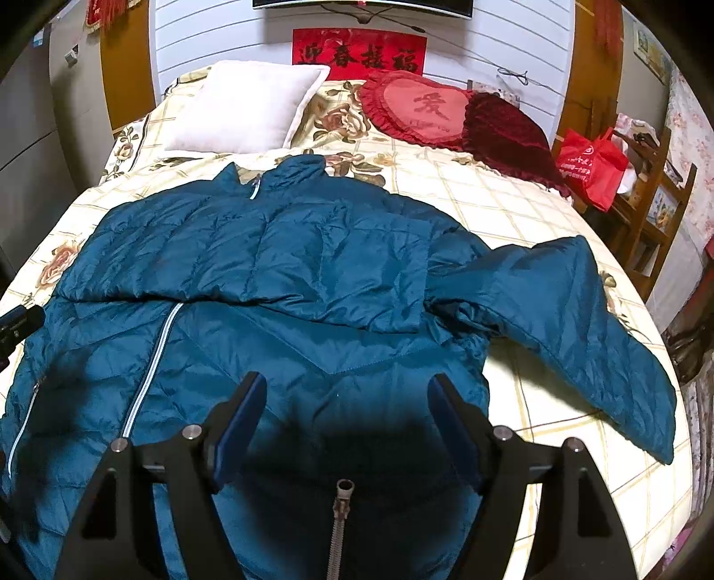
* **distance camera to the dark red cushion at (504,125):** 71.5 cm
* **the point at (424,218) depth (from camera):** 30.9 cm
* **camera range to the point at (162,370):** 17.9 cm
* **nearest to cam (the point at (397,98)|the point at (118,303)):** the point at (118,303)
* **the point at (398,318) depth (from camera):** 21.1 cm
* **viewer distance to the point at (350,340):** 20.1 cm
